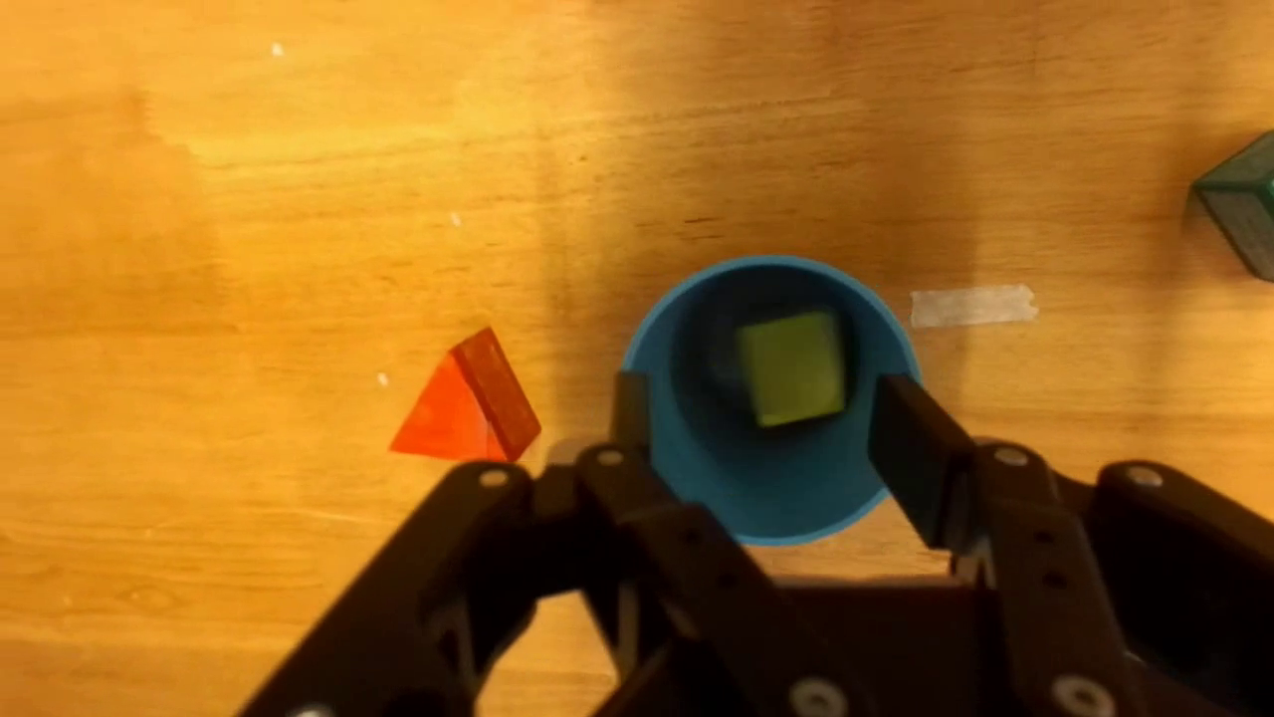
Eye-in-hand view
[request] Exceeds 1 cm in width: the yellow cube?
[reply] yes
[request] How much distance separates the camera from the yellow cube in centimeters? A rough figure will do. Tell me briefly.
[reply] Looks like 25 cm.
